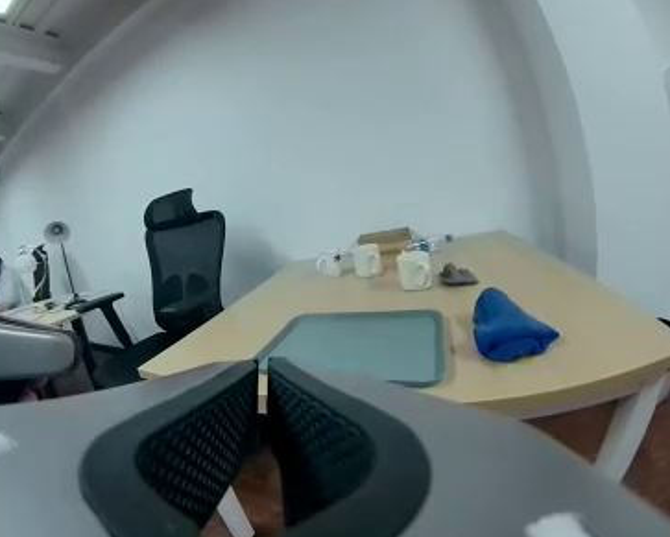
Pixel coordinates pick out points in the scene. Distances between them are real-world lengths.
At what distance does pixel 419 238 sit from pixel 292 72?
100.8cm

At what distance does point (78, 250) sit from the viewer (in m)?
1.800

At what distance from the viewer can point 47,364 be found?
0.093 m

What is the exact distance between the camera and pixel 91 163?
1.524m

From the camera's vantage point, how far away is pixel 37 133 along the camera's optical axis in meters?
1.584

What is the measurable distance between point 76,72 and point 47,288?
2105 mm

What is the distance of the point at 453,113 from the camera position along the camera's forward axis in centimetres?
109.5

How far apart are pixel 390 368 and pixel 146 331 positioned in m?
2.017

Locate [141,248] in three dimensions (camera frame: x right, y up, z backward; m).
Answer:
(-1.337, 0.107, -1.620)

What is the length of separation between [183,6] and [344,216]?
5.517 ft

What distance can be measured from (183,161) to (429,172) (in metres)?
1.346

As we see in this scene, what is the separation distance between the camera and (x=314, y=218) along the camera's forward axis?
1.341 metres

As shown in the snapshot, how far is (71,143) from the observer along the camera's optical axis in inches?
59.79

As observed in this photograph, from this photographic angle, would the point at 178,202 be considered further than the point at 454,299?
Yes

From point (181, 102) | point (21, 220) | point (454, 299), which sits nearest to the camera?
point (454, 299)

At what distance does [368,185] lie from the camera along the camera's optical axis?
1.252 meters

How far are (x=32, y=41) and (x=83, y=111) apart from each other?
80.7 cm

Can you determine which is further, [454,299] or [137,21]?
[137,21]

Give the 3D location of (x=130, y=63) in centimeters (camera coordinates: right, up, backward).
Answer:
(-137.3, 141.8, -124.5)

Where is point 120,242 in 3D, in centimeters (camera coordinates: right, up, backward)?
(-156.7, 14.7, -165.0)

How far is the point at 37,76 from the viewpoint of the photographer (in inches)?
48.40

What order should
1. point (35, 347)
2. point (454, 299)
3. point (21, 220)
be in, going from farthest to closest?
point (21, 220) → point (454, 299) → point (35, 347)
